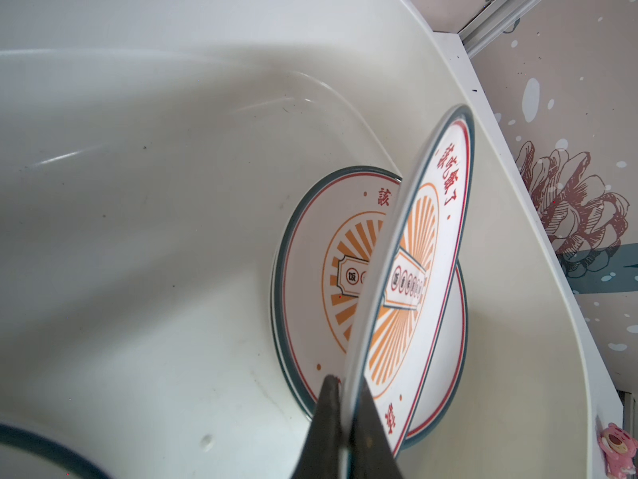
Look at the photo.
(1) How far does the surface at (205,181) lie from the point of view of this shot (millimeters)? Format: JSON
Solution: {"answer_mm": 162}
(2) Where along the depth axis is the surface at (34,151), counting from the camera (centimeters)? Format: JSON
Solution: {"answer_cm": 12.0}
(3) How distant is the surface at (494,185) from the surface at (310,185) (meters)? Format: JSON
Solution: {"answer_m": 0.143}
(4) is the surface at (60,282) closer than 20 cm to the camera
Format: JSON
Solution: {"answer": true}
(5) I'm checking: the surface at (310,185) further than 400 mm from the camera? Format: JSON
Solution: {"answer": false}
